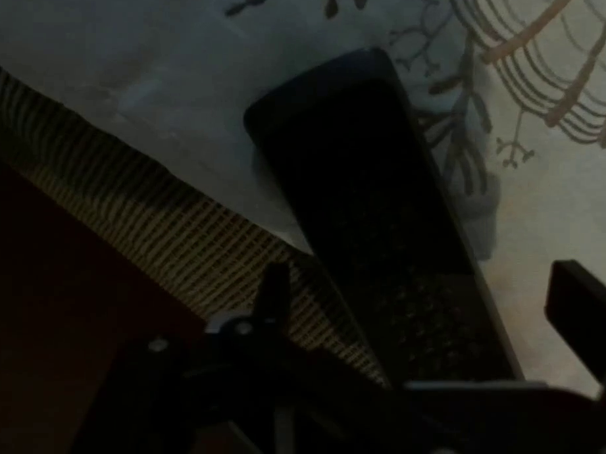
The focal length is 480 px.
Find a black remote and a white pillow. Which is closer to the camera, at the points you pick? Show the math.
Black remote: at (367, 210), depth ≈ 16.8 cm
White pillow: at (597, 210), depth ≈ 20.0 cm
Depths: 16.8 < 20.0
Closer: black remote
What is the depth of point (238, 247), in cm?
25.3
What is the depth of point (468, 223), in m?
0.185
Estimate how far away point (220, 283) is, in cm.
26.8
